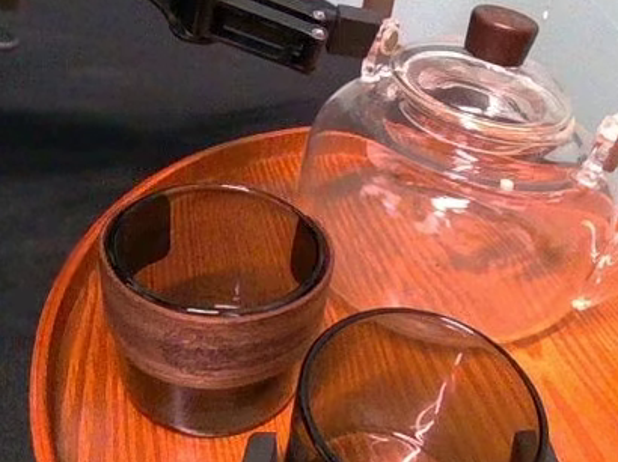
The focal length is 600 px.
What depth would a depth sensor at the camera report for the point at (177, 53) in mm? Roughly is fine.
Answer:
~476 millimeters
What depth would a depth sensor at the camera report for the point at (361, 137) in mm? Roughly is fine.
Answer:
~241 millimeters
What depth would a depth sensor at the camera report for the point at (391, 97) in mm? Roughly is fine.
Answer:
~241 millimeters
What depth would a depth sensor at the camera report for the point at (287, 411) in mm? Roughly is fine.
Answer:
~212 millimeters
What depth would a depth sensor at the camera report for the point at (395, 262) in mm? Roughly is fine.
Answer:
~232 millimeters
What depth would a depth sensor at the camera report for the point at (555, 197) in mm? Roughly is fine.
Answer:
~221 millimeters
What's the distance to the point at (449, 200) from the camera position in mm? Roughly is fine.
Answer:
~221 millimeters
